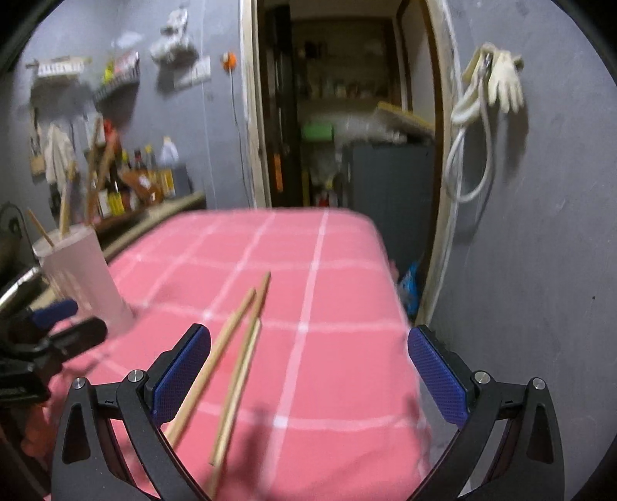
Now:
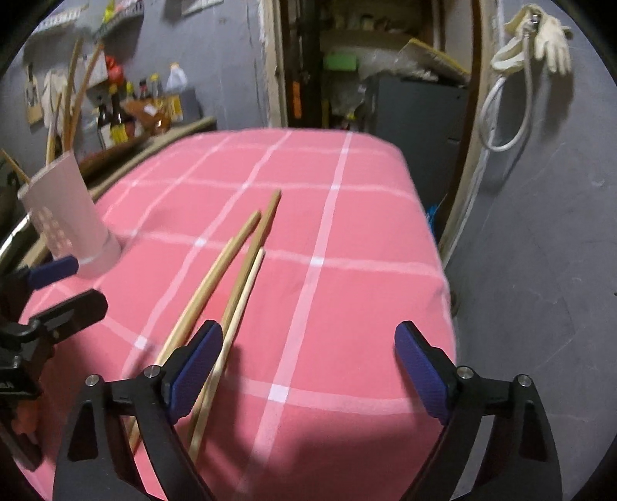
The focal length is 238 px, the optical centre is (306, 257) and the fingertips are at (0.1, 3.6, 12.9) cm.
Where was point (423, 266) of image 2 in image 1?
[390, 322]
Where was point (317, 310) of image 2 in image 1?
[306, 364]
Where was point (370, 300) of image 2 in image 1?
[347, 353]
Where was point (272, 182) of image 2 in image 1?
[263, 262]
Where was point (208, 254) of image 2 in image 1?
[214, 325]
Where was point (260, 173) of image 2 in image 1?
[251, 255]
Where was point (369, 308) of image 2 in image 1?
[347, 359]
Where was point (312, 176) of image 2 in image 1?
[296, 255]
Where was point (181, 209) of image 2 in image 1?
[186, 284]
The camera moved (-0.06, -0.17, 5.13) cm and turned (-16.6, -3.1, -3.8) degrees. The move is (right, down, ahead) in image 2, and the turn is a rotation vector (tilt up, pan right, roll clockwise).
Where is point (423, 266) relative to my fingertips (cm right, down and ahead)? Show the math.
Same point in image 1: (390, 322)
Lens distortion: too large to triangulate
Estimated depth ≈ 17.0 cm
Right of the camera ≈ 9.2 cm
Down from the camera ≈ 0.7 cm
Offset = (right, down, depth) - fingertips = (9.2, 0.7, 17.0) - (0.1, 3.6, 12.9) = (9.1, -2.9, 4.1) cm
If I closed now, would that point be between the fingertips? no
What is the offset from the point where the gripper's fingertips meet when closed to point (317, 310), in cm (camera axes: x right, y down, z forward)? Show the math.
Same point in image 1: (306, 364)
Lens distortion: too large to triangulate
Estimated depth ≈ 15.0 cm
Right of the camera = (x - centre x) · depth / focal length = (317 - 306) · 15.0 / 238 = 0.7 cm
Down from the camera = (y - centre y) · depth / focal length = (310 - 257) · 15.0 / 238 = 3.3 cm
Offset = (right, down, depth) - fingertips = (0.7, 3.3, 15.0) - (0.1, 3.6, 12.9) = (0.6, -0.3, 2.1) cm
If I closed now, would that point be between the fingertips? no
